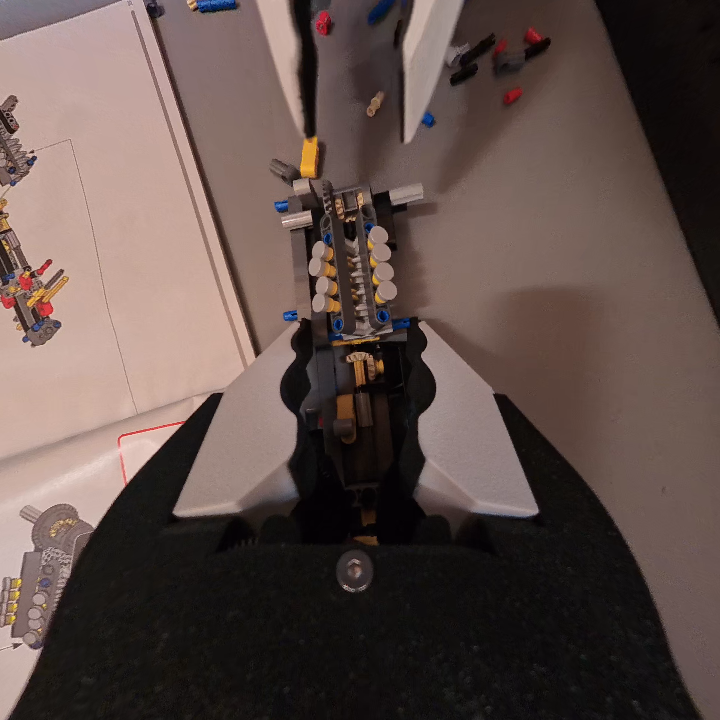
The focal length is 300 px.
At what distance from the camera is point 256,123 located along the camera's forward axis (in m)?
0.181

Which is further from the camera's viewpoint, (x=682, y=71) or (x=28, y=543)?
(x=682, y=71)

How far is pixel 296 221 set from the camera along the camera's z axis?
155 mm

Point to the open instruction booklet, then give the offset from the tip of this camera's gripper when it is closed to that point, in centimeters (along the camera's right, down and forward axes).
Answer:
[97, 233], offset (-14.7, -5.6, 1.6)

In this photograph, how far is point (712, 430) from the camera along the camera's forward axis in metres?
0.147

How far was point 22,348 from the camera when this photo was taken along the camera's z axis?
158mm

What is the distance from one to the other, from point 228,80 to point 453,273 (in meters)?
0.184

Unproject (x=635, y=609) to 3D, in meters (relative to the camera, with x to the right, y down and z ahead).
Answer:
(0.044, 0.040, 0.049)

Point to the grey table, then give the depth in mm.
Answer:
(545, 253), 163 mm

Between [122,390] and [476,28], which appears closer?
[122,390]

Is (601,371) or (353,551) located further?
(601,371)

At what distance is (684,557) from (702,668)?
44 millimetres

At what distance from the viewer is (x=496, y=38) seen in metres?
0.186

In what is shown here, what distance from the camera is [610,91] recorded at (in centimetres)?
17.8

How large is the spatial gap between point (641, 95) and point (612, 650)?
0.261 m

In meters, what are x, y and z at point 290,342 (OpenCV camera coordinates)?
(-0.026, -0.007, 0.115)

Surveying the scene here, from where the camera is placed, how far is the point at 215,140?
18.0 cm

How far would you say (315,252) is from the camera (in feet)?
0.425

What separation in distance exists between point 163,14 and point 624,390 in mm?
357

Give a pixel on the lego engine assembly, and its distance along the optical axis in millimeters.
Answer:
(350, 269), 138 millimeters
